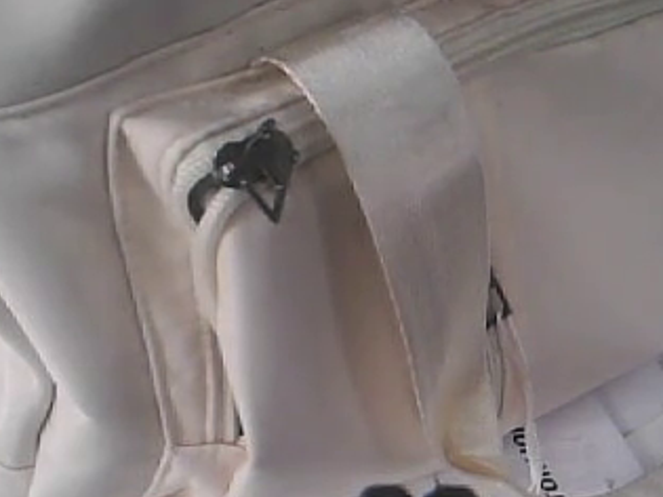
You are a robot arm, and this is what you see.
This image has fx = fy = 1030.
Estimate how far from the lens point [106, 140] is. 8.6 inches
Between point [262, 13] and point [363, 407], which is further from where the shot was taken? point [363, 407]
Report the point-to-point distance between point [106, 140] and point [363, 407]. 3.6 inches
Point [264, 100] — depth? 8.7 inches
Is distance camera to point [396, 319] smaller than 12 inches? yes
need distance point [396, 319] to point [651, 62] 4.7 inches
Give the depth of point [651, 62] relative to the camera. 11.5 inches
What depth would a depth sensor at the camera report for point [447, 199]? 9.5 inches
